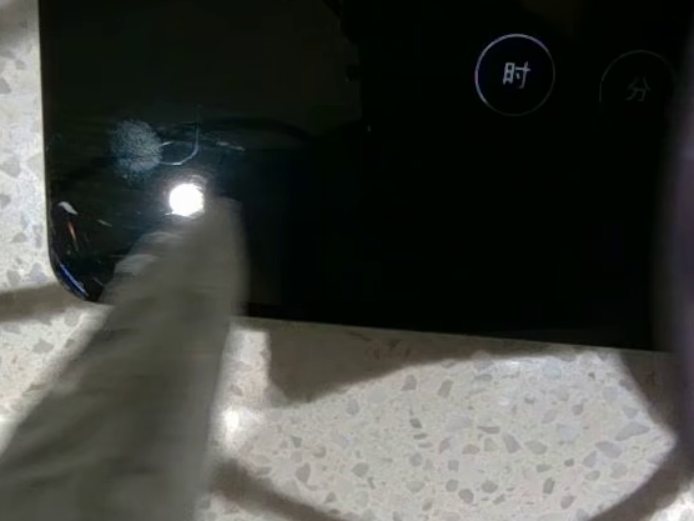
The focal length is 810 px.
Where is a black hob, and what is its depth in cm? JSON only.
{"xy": [368, 10], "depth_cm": 12.2}
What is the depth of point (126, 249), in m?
0.13
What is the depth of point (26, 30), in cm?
12.1
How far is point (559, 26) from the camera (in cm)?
12.5
